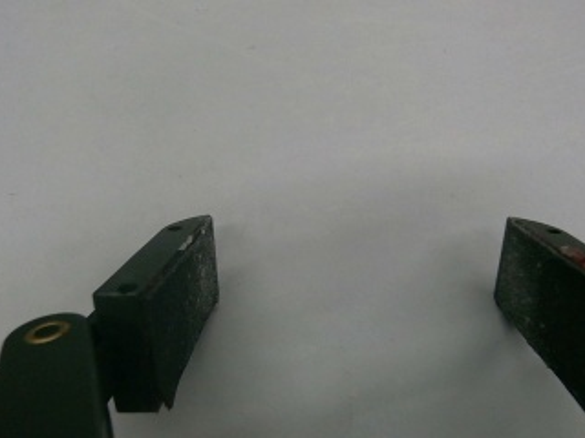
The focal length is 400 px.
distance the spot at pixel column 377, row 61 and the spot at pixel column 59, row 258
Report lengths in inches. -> approx. 5.4 in
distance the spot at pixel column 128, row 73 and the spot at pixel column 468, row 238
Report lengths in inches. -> approx. 5.6 in
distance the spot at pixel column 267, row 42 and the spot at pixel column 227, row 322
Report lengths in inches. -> approx. 4.3 in
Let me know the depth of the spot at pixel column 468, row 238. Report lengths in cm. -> approx. 13.3 cm
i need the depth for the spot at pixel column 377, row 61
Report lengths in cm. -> approx. 15.6 cm
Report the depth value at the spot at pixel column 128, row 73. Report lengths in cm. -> approx. 15.9 cm
